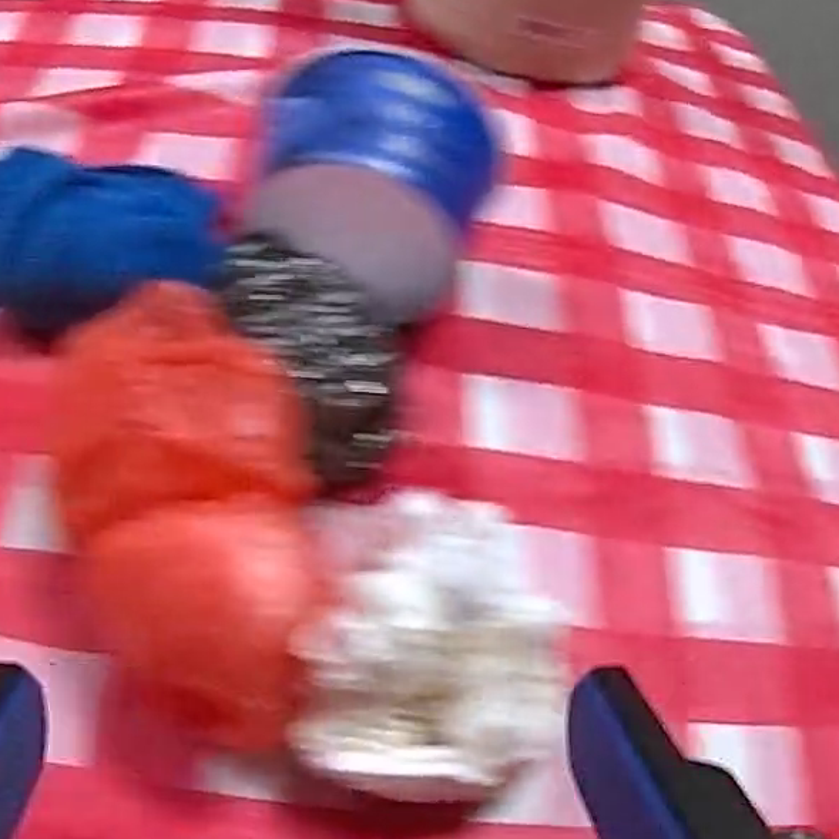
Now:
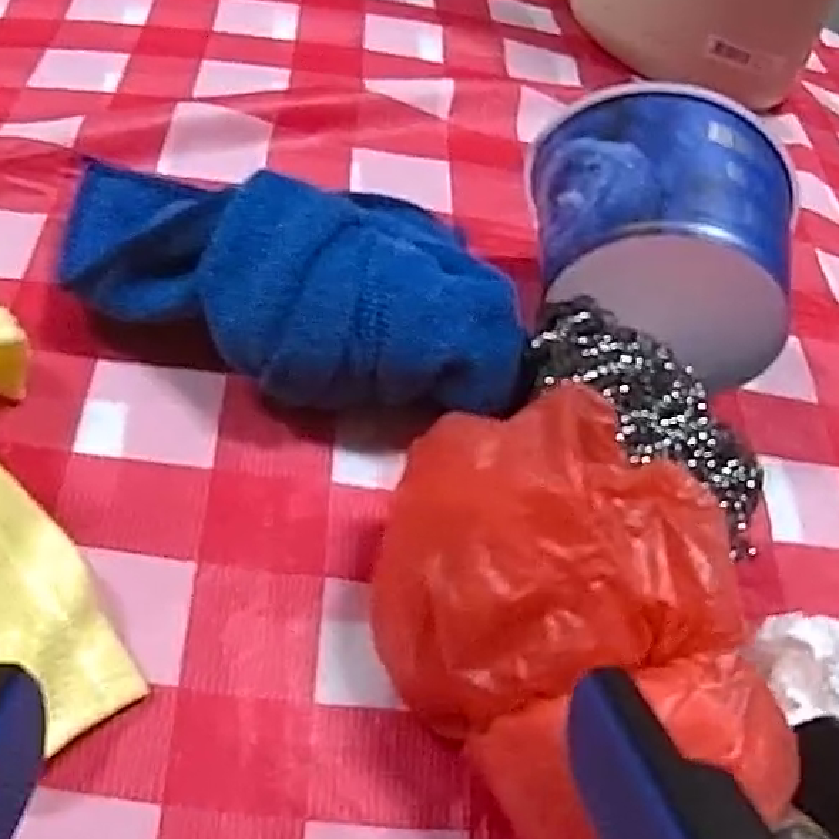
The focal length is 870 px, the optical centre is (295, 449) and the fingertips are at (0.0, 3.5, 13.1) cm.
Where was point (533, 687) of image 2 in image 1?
[98, 517]
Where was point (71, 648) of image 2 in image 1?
out of view
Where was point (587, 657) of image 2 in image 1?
[135, 491]
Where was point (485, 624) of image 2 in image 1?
[72, 469]
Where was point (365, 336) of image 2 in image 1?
[63, 264]
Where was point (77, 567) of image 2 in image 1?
out of view
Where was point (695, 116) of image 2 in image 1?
[378, 68]
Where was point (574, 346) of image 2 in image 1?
[242, 268]
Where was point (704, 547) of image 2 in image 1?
[251, 407]
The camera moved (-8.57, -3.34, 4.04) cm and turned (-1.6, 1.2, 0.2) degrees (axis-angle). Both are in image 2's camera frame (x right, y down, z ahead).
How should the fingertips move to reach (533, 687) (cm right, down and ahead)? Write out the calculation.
In image 1: (98, 517)
Lens distortion: significant, but it mostly cancels in the depth
With the camera's turn undone = (98, 517) rotated by (1.6, -1.2, -0.2) degrees = (79, 494)
Disparity in x = 79 − 533 = -454 px
Pixels from centre = 79 − 295 = -216 px
Depth = (focal length × move right − pixels from centre × move ahead) ÷ disparity = (870 × (-8.57) − (-216) × 4.04) ÷ (-454) = (-7455.9 − (-872.64)) ÷ (-454) = -6583.26 ÷ (-454) = 14.5 cm
Right of the camera ≈ 4.2 cm
Down from the camera ≈ 4.2 cm
From the fingertips = (right, down, depth) − fingertips = (4.2, 4.2, 14.5) − (0.0, 3.5, 13.1) = (4.2, 0.7, 1.4) cm
Would the fingertips close on that exact spot? maybe
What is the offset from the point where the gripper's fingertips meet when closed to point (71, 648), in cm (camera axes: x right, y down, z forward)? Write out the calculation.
In image 1: out of view, so can't triangulate
Estimated depth ≈ 16.8 cm
Right of the camera ≈ -4.5 cm
Down from the camera ≈ 4.0 cm
From the fingertips = (right, down, depth) − fingertips = (-4.5, 4.0, 16.8) − (0.0, 3.5, 13.1) = (-4.5, 0.5, 3.7) cm
Would the fingertips close on that exact spot? no
